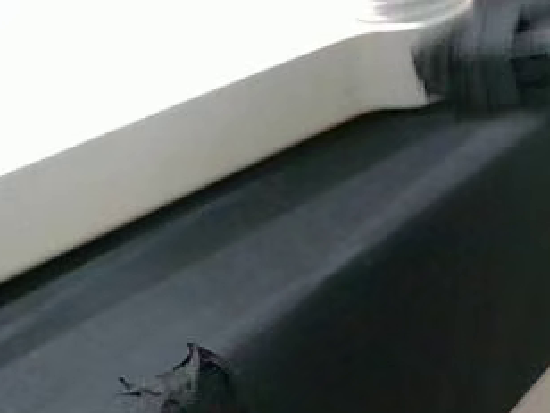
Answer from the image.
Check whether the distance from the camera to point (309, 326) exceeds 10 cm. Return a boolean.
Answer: true
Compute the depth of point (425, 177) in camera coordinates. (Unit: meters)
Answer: It's 0.280 m away.
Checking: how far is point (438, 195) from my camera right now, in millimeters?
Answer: I'd say 266 mm.
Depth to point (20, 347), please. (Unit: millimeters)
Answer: Maybe 244 mm.
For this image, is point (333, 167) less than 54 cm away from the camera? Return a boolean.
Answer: true
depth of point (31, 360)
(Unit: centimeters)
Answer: 23.8 cm, roughly.
